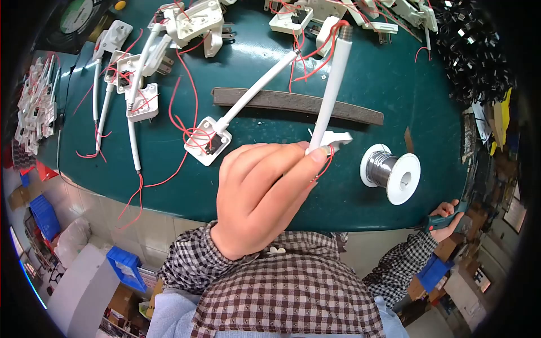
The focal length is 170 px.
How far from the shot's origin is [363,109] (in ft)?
0.556

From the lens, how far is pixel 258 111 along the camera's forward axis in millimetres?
188

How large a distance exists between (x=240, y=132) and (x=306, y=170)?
4.04 inches

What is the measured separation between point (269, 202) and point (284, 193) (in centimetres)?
1.2

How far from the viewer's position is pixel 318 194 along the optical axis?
0.223 meters

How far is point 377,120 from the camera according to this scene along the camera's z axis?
175mm

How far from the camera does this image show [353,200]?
9.20 inches

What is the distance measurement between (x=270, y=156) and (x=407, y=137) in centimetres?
24.9

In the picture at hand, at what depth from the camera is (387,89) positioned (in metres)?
0.192

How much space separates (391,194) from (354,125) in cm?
10.0

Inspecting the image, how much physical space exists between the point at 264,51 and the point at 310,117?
95mm

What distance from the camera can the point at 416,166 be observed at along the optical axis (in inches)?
6.23

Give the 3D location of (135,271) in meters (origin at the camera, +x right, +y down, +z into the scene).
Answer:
(-1.212, 0.972, 1.000)

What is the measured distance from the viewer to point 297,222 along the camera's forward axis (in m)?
0.238

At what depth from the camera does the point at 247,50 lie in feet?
0.553

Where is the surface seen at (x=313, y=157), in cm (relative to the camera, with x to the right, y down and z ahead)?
(3.3, -0.5, 12.3)

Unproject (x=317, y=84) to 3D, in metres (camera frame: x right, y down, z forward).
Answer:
(0.059, -0.096, 0.184)
